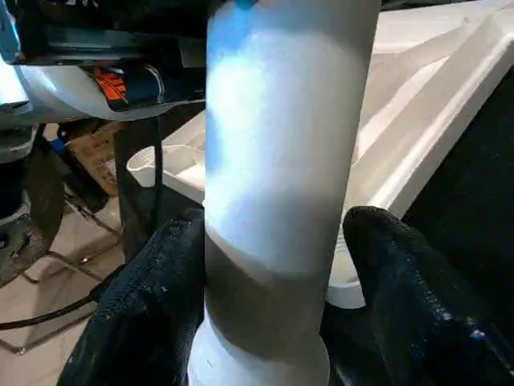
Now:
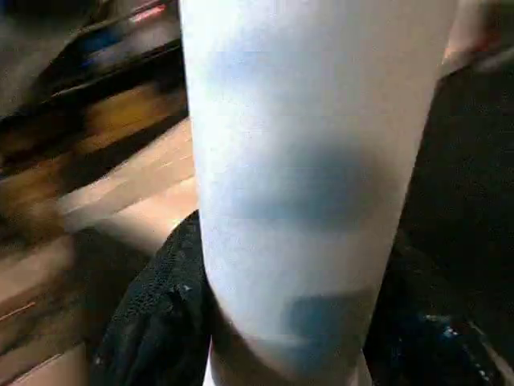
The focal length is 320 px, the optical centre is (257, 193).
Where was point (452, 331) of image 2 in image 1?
on the gripper
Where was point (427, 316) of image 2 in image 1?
on the gripper
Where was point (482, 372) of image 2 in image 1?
on the gripper
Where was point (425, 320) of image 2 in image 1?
on the gripper
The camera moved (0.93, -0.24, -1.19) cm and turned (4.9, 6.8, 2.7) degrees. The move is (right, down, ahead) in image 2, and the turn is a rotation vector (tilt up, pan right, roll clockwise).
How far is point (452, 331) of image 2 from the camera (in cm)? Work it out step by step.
In image 1: it moves with the camera, so can't triangulate
Estimated depth ~ 6.0 cm
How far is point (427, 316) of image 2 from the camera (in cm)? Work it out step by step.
In image 1: it moves with the camera, so can't triangulate
Estimated depth ~ 6.4 cm
